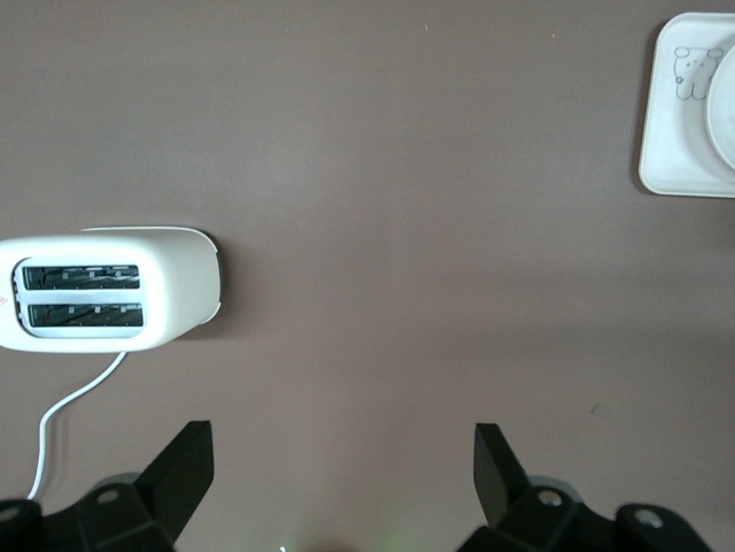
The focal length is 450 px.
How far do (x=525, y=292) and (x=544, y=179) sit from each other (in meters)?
0.155

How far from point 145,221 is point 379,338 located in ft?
1.206

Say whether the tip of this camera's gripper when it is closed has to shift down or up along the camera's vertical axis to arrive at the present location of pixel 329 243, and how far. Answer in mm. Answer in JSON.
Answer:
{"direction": "up", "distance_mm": 114}

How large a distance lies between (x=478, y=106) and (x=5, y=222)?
67.8cm

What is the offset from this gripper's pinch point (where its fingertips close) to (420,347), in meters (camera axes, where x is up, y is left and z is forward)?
(-0.033, -0.081, 0.469)

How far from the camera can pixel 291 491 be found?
672 mm

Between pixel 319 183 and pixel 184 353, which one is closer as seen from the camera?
pixel 319 183

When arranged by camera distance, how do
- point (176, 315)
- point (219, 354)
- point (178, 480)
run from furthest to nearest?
1. point (219, 354)
2. point (176, 315)
3. point (178, 480)

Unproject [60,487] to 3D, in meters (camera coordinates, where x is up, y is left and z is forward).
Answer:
(-0.319, 0.481, 0.683)

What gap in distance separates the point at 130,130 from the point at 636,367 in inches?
30.68

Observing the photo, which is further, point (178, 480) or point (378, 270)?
point (378, 270)

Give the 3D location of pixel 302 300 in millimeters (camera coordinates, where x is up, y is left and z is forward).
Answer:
(-28, 97, 629)

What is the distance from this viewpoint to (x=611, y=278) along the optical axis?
61.2 cm

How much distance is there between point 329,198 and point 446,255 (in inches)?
7.03

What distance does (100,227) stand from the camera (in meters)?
0.623

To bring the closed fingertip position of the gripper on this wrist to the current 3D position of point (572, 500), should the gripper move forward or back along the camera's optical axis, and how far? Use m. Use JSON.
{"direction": "back", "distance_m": 0.061}

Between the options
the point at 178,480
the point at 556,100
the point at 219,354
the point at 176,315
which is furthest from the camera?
the point at 219,354

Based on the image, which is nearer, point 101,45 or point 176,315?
point 176,315

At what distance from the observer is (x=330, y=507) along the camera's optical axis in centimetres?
67.4

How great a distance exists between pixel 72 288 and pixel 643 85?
754 mm

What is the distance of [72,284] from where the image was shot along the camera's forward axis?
1.747 ft

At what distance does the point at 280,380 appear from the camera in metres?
0.647

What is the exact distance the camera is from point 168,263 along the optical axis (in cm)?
50.0

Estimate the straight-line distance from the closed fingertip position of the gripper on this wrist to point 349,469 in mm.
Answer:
546

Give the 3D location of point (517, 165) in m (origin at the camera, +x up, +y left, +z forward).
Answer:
(0.155, -0.196, 0.594)

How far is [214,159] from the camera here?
23.78 inches

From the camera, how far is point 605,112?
58.0 cm
